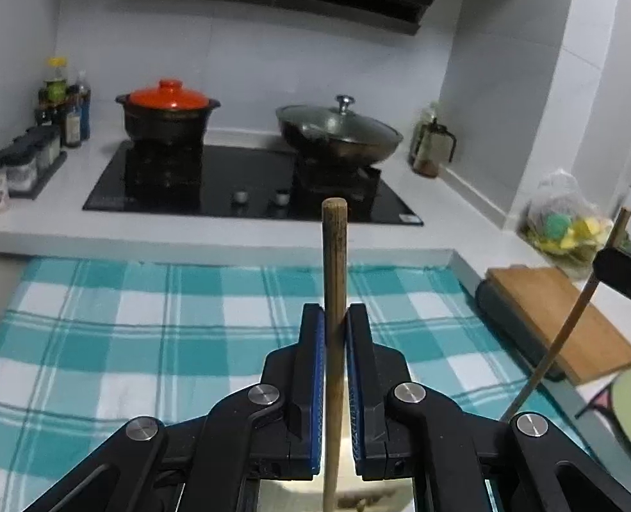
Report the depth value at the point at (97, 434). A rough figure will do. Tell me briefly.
It's about 384 millimetres away.

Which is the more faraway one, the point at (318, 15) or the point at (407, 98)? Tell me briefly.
The point at (407, 98), it's more distant.

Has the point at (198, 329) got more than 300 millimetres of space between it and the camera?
yes

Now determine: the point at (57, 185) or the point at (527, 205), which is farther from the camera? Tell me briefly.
The point at (527, 205) sits farther back.

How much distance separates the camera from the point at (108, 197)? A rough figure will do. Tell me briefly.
Somewhere near 721 millimetres.

